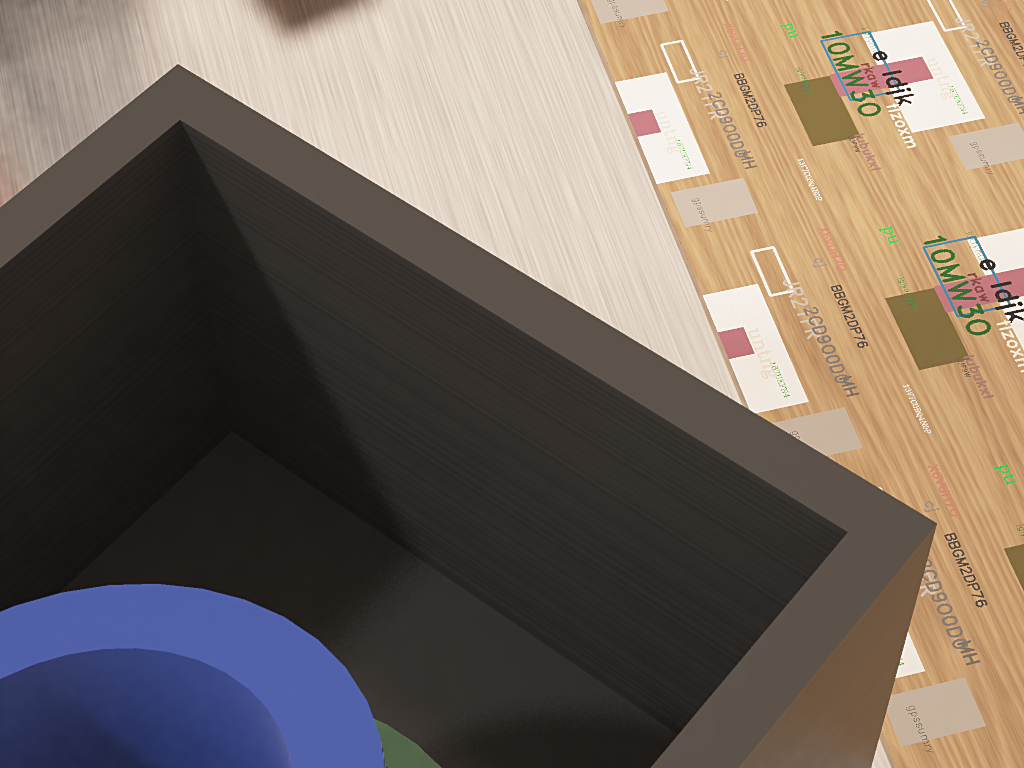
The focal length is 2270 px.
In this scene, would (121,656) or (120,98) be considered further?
(120,98)

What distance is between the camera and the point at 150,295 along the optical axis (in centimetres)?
52.7

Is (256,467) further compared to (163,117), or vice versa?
(256,467)

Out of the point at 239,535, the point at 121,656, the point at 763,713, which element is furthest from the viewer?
the point at 239,535

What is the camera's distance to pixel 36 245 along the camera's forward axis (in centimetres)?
48.0

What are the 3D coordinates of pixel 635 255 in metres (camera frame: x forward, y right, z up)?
(0.634, 0.035, 0.036)

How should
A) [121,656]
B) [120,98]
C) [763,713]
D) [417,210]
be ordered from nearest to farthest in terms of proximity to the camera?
[763,713] < [121,656] < [417,210] < [120,98]

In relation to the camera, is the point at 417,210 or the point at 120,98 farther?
the point at 120,98

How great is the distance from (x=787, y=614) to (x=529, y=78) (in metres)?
0.29

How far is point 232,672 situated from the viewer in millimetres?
433

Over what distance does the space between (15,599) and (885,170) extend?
1379mm

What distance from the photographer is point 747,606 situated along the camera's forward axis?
47.8cm

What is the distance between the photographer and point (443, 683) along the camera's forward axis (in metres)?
0.55

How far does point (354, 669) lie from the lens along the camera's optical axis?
1.805 feet

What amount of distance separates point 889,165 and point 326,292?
54.70 inches

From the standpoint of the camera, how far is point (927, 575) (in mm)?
1606

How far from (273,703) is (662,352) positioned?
0.711 ft

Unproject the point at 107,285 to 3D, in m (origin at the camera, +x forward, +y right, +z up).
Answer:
(0.510, -0.091, 0.022)

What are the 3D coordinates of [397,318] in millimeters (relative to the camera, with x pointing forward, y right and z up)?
(495, -25, 14)

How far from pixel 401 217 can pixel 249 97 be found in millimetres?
202

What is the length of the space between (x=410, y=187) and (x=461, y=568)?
0.454 ft

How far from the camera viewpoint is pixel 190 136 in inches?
19.76

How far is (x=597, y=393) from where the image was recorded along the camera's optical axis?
0.46 meters
